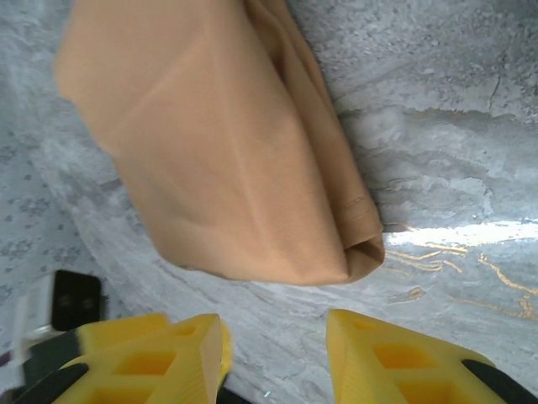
<question>How distant is the orange cloth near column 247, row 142 from the gripper fingertips? A rough figure will do.</question>
<answer>about 3 in</answer>
